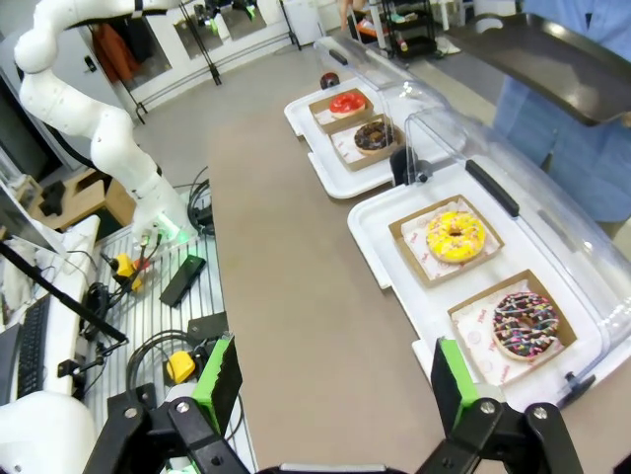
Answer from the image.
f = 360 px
Distance from camera: which is greater, the spot at (x=442, y=197) or the sprinkled donut at pixel (x=525, y=324)? Answer in a sentence.

The spot at (x=442, y=197) is further.

The sprinkled donut at pixel (x=525, y=324) to the spot at (x=89, y=399), how far, in mm? No need to be exact. Answer in a sentence.

I get 943 millimeters.

Report the depth value at the spot at (x=139, y=99). (in mm) No need to be exact. Tell me briefly.

Somewhere near 3735 millimeters.

Depth comparison between the spot at (x=89, y=399) and the spot at (x=491, y=254): which is farther? Answer in a sentence.

The spot at (x=89, y=399) is the more distant one.

Now find how far the spot at (x=20, y=277) is from the spot at (x=139, y=99). (in mm) No need to be exact. Tell me briefly.

approx 3531 millimeters

